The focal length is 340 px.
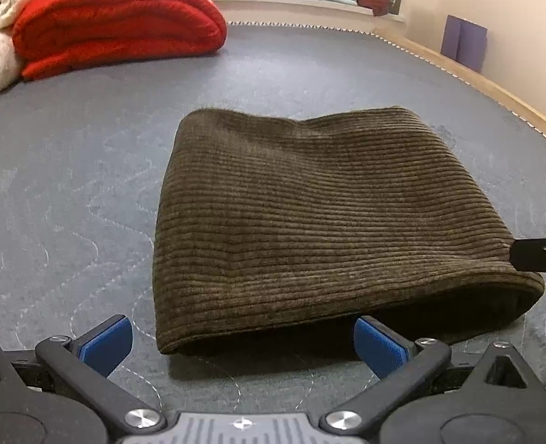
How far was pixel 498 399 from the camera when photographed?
59 mm

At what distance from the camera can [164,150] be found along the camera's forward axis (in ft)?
1.716

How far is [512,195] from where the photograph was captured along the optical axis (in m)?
0.553

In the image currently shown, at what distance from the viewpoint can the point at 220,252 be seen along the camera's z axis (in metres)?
0.264

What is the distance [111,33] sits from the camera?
2.535ft

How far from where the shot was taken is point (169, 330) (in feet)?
0.761

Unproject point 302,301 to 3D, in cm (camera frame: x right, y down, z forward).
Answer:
(2.0, 5.5, 23.5)

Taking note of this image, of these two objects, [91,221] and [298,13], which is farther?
[298,13]

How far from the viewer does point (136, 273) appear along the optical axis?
0.335 meters

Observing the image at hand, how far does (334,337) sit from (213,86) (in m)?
0.641

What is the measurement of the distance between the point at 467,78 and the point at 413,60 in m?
0.253

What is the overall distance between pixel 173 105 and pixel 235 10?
100.4cm

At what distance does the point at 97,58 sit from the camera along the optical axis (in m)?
0.808

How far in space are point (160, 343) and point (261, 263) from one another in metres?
0.099

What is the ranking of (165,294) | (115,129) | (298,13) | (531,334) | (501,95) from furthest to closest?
(298,13) > (501,95) > (115,129) > (531,334) > (165,294)

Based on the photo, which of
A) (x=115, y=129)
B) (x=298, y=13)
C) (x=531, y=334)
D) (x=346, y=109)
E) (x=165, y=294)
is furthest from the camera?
(x=298, y=13)

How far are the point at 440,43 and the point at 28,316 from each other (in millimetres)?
1982

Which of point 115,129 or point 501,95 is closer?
point 115,129

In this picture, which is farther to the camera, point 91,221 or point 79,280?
point 91,221

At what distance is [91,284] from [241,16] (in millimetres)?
1459

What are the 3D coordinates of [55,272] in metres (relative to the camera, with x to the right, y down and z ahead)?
(-0.238, 0.054, 0.321)

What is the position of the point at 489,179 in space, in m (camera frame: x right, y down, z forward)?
(0.429, -0.087, 0.583)

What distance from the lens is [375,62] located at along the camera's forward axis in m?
1.123
